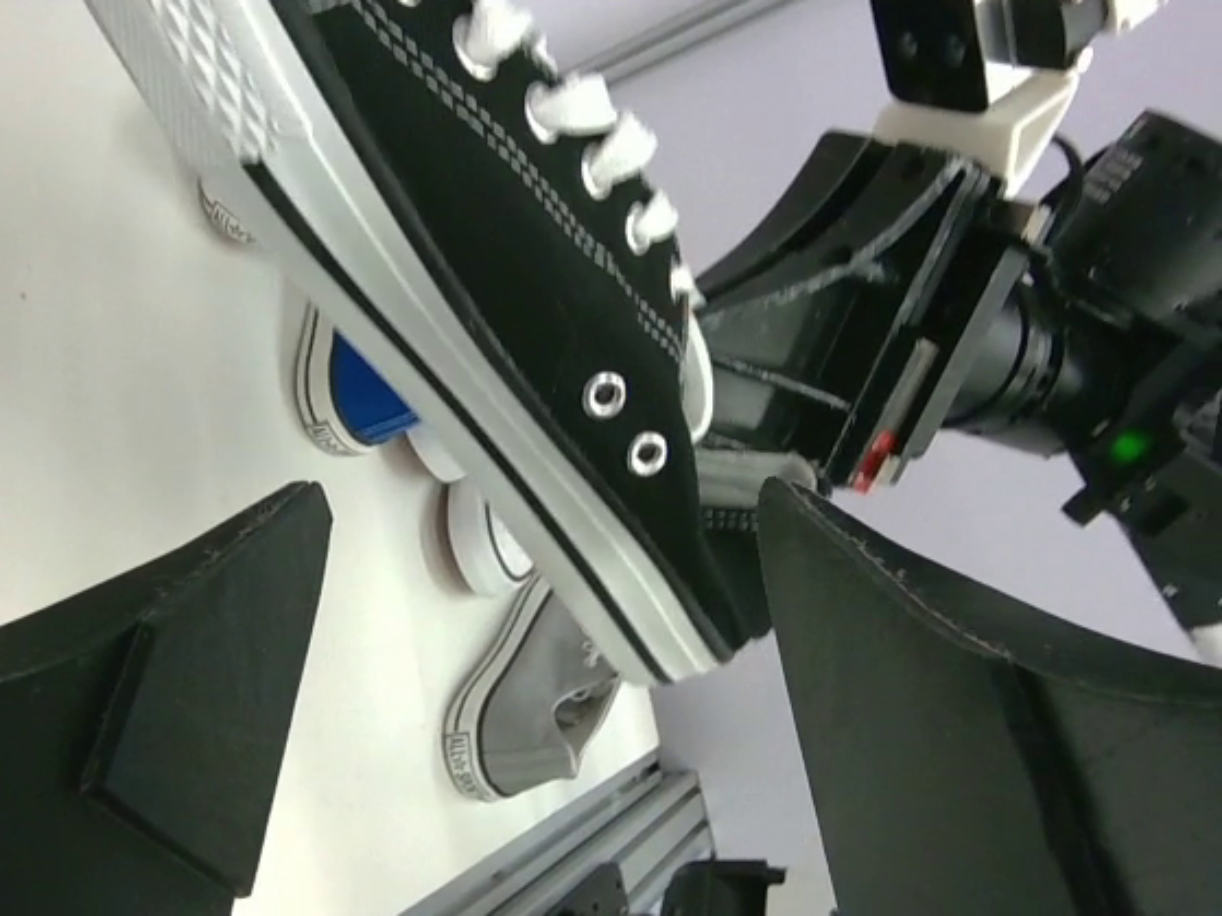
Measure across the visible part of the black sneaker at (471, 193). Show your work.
Real span: about 6.6 cm
Edge pixels: (323, 309), (604, 90)
Span in pixels = sqrt((604 - 323)^2 + (309 - 90)^2) = 356 px
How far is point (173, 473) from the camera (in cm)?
38.9
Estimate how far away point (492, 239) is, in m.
0.153
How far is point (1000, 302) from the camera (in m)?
0.241
